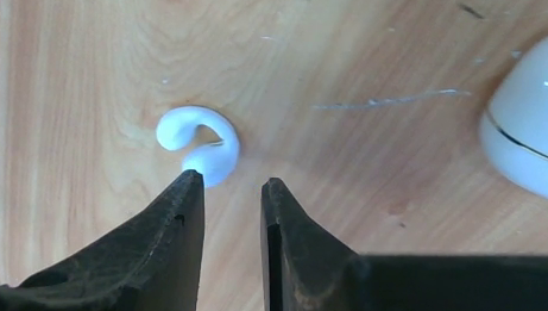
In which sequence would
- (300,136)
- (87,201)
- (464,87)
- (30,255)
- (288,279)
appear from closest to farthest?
(288,279), (464,87), (300,136), (87,201), (30,255)

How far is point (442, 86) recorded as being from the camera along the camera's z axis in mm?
144

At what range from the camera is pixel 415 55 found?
5.49 inches

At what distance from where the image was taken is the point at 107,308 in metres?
0.058

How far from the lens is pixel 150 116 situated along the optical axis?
171mm

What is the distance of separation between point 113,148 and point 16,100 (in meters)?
0.039

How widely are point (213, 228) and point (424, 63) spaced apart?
10.4 centimetres

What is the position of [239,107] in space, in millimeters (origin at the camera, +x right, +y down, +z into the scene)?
(-11, -15, 162)

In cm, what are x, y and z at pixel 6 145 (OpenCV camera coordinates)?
(-10.5, -0.4, 19.4)

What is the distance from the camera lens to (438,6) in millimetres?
130

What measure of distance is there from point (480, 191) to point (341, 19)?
0.073 meters

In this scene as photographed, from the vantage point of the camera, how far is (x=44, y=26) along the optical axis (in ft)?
0.511

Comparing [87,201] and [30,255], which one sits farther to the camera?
[30,255]

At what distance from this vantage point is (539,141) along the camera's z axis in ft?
0.406

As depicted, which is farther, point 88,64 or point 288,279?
point 88,64

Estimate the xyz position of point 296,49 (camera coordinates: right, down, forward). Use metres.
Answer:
(0.006, -0.030, 0.145)

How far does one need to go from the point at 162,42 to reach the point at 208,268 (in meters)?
0.106

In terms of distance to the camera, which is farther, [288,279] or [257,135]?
[257,135]

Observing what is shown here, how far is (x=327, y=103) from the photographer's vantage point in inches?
6.09

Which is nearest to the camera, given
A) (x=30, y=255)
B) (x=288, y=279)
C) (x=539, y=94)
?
(x=288, y=279)

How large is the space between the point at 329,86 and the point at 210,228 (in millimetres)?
82

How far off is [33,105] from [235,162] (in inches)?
2.98

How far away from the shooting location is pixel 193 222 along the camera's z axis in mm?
136
